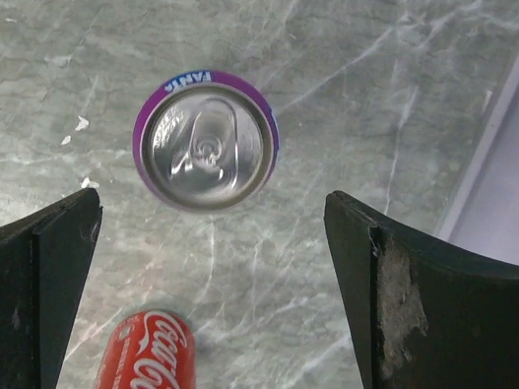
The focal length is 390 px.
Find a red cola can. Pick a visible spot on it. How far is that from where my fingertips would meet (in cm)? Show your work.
Where the fingertips would meet: pixel (218, 193), depth ~ 14.9 cm
Red cola can: pixel (151, 350), depth ~ 23.9 cm
Ahead = object depth - fingertip depth = 23.9 - 14.9 = 9.0 cm
Right of the fingertips ~ -4.4 cm
Down from the fingertips ~ 10.8 cm
Distance = sqrt(ahead**2 + right**2 + down**2) = sqrt(9.0**2 + (-4.4)**2 + 10.8**2) = 14.7 cm
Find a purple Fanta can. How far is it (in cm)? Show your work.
Location: (205, 137)
Edge pixels: (133, 141), (279, 141)
Size in the image = 279 - 133 = 146 px
Actual size ~ 6.0 cm
Distance = focal length * actual size / size in the image = 390 * 6.0 / 146 = 16.0 cm
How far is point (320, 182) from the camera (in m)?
0.285
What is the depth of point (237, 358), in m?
0.304
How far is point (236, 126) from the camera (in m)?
0.157
